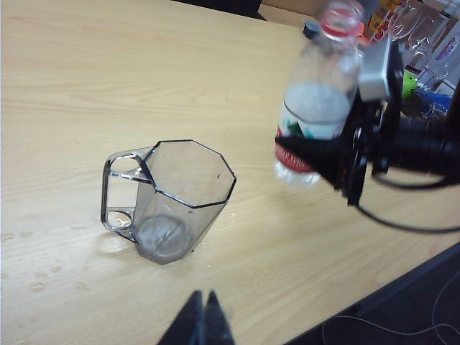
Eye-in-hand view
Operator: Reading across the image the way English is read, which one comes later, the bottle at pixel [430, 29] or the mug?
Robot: The bottle.
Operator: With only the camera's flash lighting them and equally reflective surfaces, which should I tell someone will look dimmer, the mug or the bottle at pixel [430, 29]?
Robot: The bottle.
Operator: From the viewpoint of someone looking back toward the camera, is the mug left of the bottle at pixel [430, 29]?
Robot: No.
